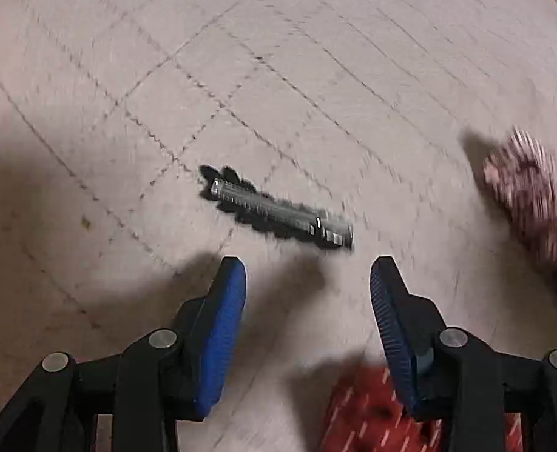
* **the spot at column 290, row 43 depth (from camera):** 18.0 centimeters.
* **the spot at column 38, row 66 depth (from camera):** 13.3 centimeters.
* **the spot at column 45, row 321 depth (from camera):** 11.2 centimeters.
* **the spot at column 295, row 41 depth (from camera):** 18.1 centimeters.
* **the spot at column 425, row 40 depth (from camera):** 21.8 centimeters.
